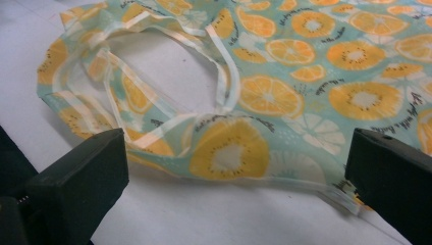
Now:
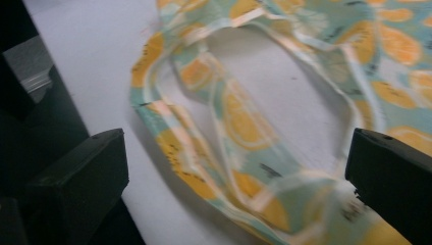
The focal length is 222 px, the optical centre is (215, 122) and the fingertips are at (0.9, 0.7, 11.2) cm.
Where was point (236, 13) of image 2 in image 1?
[128, 18]
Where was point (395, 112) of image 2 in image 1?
[250, 66]
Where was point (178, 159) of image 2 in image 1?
[77, 124]
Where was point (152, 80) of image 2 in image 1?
[63, 80]
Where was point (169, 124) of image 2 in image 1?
[70, 103]
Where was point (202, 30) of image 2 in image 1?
[101, 34]
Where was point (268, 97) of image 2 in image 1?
[163, 77]
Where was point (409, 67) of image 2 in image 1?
[267, 39]
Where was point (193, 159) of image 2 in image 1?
[92, 125]
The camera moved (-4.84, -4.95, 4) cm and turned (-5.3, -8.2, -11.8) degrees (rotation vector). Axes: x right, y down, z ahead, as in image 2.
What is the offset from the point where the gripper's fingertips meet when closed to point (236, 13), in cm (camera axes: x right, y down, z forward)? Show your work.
In image 1: (128, 18)
Lens distortion: small
Without the rotation = (128, 18) rotated by (5.3, 8.2, 11.8) degrees = (184, -16)
Parallax in x = 184 - 236 = -52 px
Pixels from centre = 184 - 215 = -31 px
Depth = (focal length * move right - pixels from centre * move ahead) / parallax = (222 * (-4.84) - (-31) * 4) / (-52) = (-1074.48 - (-124)) / (-52) = -950.48 / (-52) = 18.3 cm
Right of the camera = (x - centre x) * depth / focal length = (236 - 215) * 18.3 / 222 = 1.7 cm
Down from the camera = (y - centre y) * depth / focal length = (13 - 122) * 18.3 / 222 = -9.0 cm
From the fingertips = (right, down, depth) - fingertips = (1.7, -9.0, 18.3) - (0.9, 0.7, 11.2) = (0.8, -9.7, 7.1) cm
Between the fingers? no
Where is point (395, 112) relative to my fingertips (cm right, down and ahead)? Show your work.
In image 1: (250, 66)
Lens distortion: small
Without the rotation = (250, 66) rotated by (5.3, 8.2, 11.8) degrees = (299, 53)
Parallax in x = 299 - 395 = -96 px
Pixels from centre = 299 - 215 = 84 px
Depth = (focal length * move right - pixels from centre * move ahead) / parallax = (222 * (-4.84) - 84 * 4) / (-96) = (-1074.48 - 336) / (-96) = -1410.48 / (-96) = 14.7 cm
Right of the camera ~ 12.1 cm
Down from the camera ~ -0.6 cm
From the fingertips = (right, down, depth) - fingertips = (12.1, -0.6, 14.7) - (0.9, 0.7, 11.2) = (11.2, -1.3, 3.5) cm
Between the fingers? no
